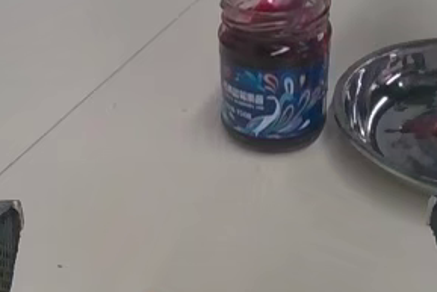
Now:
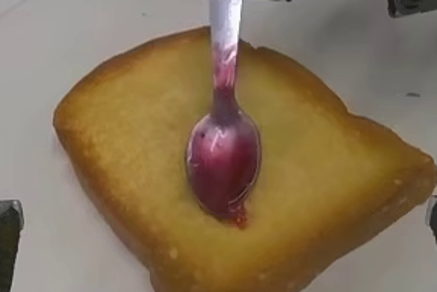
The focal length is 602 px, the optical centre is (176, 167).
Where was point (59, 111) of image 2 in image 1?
out of view
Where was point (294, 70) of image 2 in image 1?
out of view
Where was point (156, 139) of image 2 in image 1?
out of view
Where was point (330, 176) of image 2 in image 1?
out of view
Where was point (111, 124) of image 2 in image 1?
out of view
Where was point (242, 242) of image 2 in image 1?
out of view
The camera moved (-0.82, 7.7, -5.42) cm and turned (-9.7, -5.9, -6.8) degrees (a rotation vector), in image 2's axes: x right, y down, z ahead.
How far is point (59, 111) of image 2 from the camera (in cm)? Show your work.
In image 1: out of view, so can't triangulate
Depth: about 26.2 cm
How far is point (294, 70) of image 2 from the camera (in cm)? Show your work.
In image 1: out of view, so can't triangulate
Depth: about 25.7 cm
